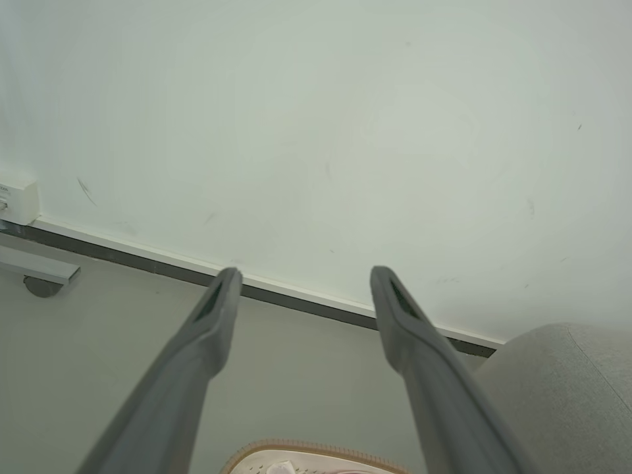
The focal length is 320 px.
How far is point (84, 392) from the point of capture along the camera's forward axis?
0.49 meters

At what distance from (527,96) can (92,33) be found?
0.75 metres

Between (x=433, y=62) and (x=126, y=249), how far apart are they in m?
0.72

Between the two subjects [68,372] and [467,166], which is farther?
[467,166]

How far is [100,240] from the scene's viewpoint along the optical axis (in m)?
0.70

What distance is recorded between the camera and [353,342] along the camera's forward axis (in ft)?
2.62

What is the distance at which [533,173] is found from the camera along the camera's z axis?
0.65 metres

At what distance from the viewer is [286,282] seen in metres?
0.78

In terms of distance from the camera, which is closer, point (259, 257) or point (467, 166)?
point (467, 166)

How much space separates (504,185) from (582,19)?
11.22 inches

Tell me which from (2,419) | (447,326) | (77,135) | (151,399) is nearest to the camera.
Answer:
(151,399)

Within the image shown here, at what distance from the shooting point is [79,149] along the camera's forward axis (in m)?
0.61

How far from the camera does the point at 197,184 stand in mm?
650

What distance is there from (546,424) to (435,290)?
36.0cm

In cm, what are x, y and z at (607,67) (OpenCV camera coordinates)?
(49.2, -28.7, 55.2)

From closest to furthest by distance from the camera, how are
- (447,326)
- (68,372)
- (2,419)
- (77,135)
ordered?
1. (2,419)
2. (68,372)
3. (77,135)
4. (447,326)

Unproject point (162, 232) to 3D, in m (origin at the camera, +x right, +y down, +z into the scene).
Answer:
(-0.344, -0.011, 0.704)

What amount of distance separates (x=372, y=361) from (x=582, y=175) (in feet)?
1.92

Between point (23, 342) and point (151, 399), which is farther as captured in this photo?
point (23, 342)

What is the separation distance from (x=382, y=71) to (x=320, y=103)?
0.373ft

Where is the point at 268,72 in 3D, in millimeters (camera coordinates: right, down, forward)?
(-80, -280, 550)

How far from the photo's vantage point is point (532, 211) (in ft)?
2.26

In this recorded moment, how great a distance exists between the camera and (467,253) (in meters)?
0.74
